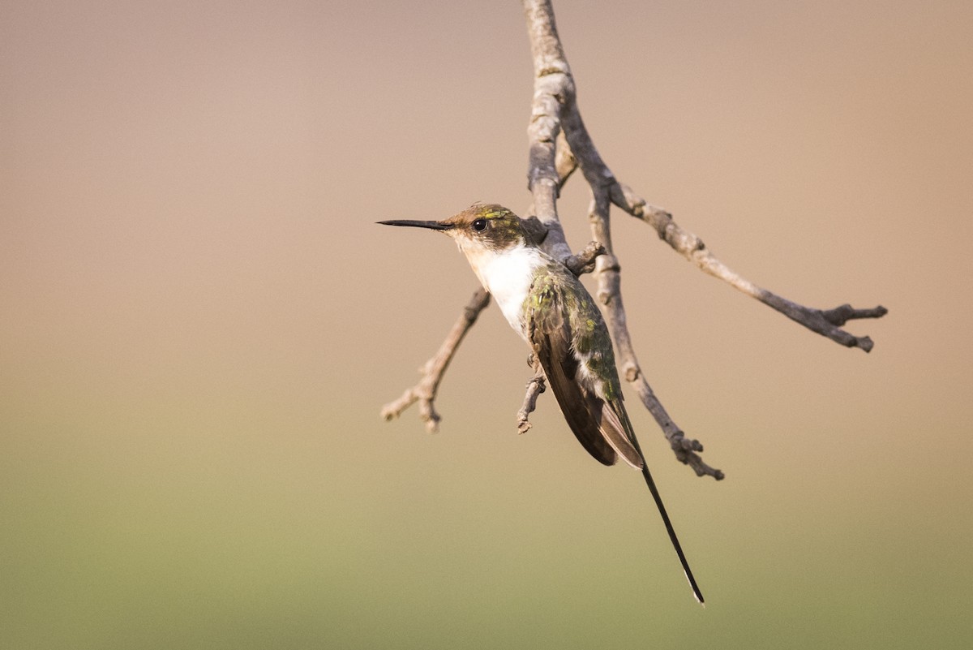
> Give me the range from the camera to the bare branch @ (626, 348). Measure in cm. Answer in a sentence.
From the viewpoint of this photo, the bare branch @ (626, 348) is 24.9 centimetres away.
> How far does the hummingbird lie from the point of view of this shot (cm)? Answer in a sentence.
Seen from the camera, the hummingbird lies at a depth of 24.9 centimetres.
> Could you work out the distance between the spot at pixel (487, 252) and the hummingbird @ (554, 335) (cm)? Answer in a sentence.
In the real scene, the spot at pixel (487, 252) and the hummingbird @ (554, 335) are separated by 2.5 centimetres, point to point.
